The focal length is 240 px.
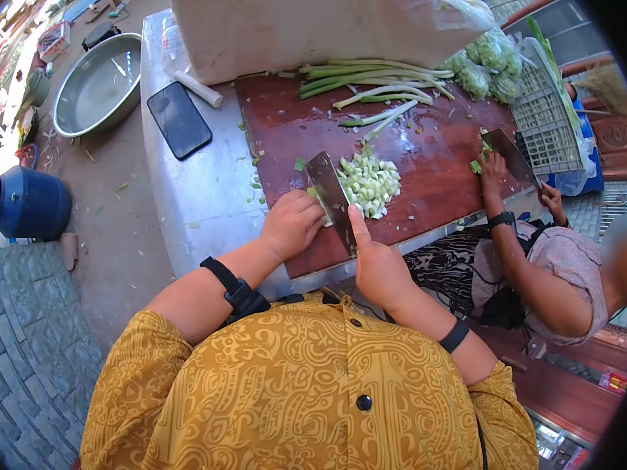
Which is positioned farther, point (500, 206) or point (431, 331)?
point (500, 206)

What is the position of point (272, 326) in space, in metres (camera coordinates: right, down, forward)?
(-0.032, 0.074, 0.182)

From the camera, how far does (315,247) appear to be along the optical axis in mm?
420

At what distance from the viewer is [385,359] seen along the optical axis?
0.17 m

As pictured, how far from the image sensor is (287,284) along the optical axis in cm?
41.7

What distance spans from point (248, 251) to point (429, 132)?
48.5 centimetres

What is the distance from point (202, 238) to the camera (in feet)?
1.23

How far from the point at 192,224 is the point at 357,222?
0.27m

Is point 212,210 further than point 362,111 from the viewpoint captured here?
No

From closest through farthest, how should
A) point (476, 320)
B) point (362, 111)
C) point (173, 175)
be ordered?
point (173, 175)
point (362, 111)
point (476, 320)

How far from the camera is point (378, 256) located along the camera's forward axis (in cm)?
30.5

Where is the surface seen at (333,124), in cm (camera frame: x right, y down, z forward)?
(4.2, -21.0, 42.5)

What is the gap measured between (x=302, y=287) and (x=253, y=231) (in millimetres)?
132

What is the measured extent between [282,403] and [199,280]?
189 millimetres

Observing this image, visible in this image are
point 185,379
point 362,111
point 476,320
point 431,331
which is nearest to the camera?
point 185,379

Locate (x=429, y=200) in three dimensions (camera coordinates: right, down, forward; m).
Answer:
(0.259, -0.075, 0.483)

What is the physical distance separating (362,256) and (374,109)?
32.9 cm

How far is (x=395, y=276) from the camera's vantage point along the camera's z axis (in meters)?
0.29

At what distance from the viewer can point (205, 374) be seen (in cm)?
14.5

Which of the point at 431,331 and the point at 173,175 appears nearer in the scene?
the point at 431,331

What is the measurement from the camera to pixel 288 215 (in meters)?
0.35

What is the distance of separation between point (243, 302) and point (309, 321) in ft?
0.48

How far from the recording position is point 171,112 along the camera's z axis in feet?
1.12
